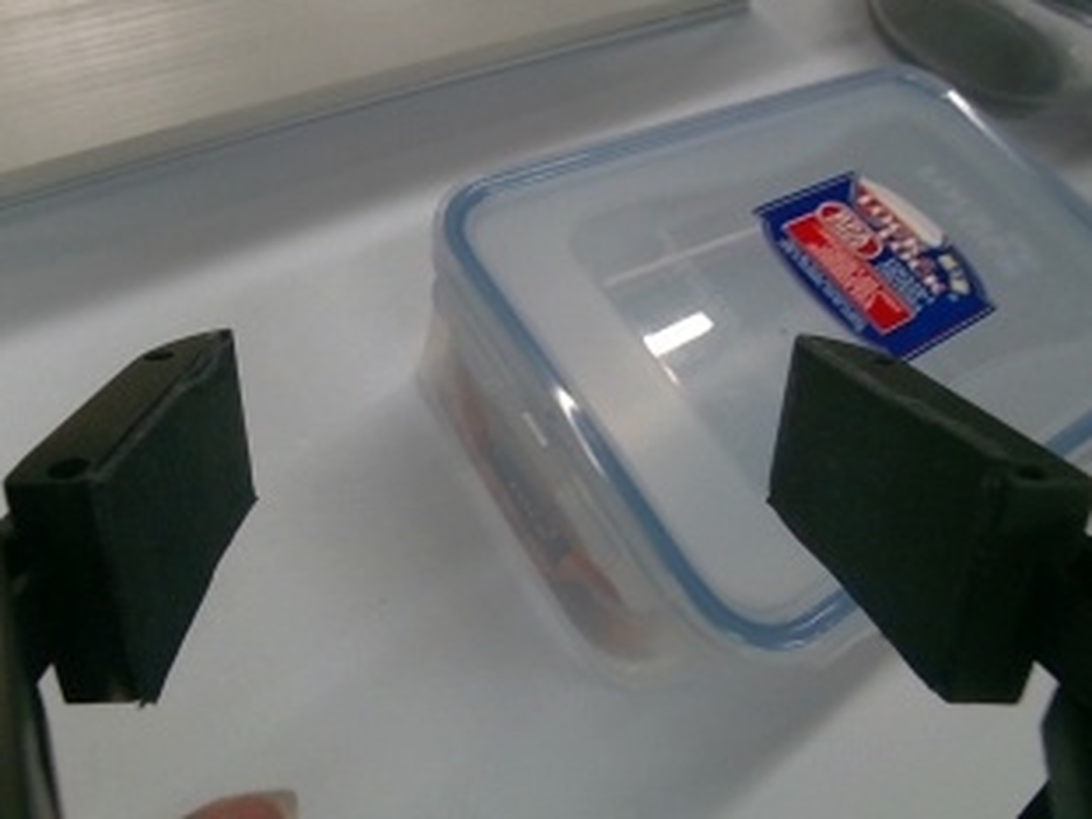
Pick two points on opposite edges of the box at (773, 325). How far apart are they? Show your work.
Actual span: about 18.9 cm
Edge pixels: (514, 523), (1007, 147)
Apparent span = sqrt((1007 - 514)^2 + (523 - 147)^2) = 620 px
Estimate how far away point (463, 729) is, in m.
0.18
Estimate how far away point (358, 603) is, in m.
0.19
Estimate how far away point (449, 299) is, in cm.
17.6
